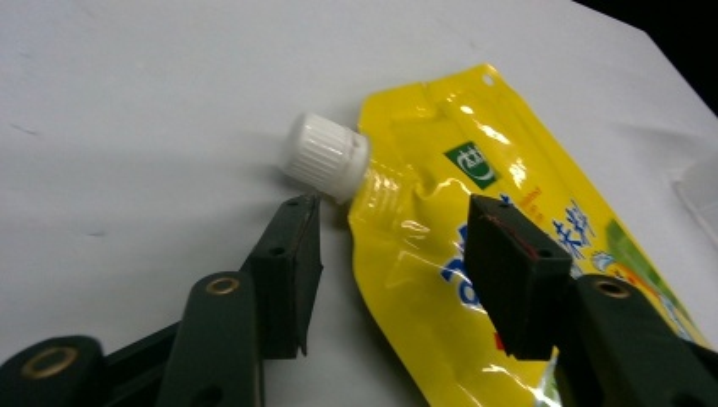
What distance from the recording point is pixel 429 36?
21.4 cm

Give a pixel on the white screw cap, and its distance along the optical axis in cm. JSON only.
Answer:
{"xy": [327, 156], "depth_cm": 11.0}

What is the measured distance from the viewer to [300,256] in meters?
0.073

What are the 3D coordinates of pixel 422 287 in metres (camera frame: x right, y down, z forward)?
(0.016, 0.022, 0.096)

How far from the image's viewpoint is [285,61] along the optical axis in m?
0.149

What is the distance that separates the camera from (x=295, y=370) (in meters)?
0.095

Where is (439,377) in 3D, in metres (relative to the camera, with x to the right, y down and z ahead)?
(0.019, 0.042, 0.088)

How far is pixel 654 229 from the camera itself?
225 millimetres

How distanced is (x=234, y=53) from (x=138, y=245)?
8.2 cm

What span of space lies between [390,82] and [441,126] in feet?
0.142

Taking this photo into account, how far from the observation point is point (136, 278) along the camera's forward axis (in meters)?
0.088

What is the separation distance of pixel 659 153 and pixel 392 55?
25.3cm

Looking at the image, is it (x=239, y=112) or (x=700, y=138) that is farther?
(x=700, y=138)

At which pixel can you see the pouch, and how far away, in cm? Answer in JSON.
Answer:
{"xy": [420, 253], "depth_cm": 10.0}

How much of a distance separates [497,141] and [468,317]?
93 mm

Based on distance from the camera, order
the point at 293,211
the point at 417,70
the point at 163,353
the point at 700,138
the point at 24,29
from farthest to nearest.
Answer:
the point at 700,138
the point at 417,70
the point at 24,29
the point at 293,211
the point at 163,353

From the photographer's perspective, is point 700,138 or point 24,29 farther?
point 700,138

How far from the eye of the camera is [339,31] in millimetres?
176

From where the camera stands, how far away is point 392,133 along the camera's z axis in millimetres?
130
